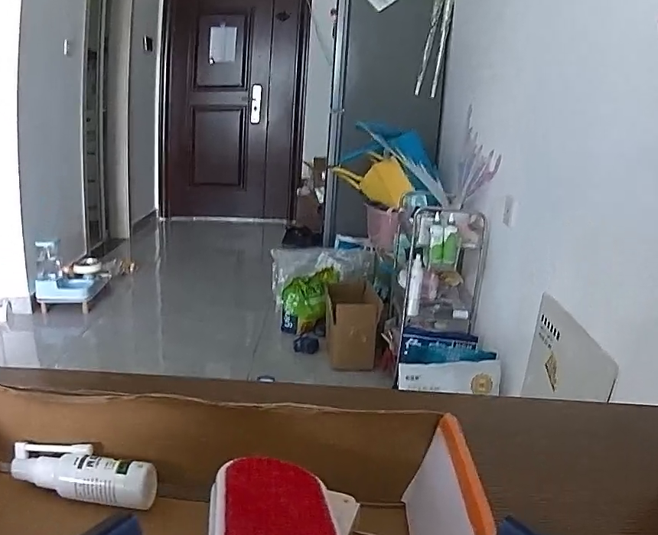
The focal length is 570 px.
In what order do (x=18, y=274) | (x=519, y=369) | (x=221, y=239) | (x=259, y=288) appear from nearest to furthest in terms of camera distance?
(x=519, y=369) < (x=18, y=274) < (x=259, y=288) < (x=221, y=239)

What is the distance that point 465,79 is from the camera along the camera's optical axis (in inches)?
93.01

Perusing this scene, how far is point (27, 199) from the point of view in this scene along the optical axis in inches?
99.97

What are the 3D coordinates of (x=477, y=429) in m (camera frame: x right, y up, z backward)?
(0.119, -0.126, -0.428)

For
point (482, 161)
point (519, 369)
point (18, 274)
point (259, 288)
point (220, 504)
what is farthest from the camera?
point (259, 288)

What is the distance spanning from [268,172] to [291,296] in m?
2.352

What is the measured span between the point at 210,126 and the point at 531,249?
3526mm

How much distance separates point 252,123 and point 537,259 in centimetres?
344.1

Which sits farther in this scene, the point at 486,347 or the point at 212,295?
the point at 212,295

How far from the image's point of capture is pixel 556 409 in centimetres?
46.8

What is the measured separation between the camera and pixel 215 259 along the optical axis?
3.679 m

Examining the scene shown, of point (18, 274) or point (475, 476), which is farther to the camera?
point (18, 274)

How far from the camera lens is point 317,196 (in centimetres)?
379.1

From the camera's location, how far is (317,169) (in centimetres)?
384.9

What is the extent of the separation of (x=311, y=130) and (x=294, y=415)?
436.8cm

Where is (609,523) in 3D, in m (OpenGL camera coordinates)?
(0.191, -0.162, -0.321)

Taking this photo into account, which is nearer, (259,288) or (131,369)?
(131,369)

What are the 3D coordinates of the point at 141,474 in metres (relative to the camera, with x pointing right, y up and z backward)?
(-0.110, -0.116, -0.301)

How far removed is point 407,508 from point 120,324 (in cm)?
252.6

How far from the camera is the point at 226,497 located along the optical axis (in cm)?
22.9

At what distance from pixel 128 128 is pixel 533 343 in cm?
324.9

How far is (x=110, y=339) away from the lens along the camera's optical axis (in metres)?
2.458

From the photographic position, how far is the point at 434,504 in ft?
0.918
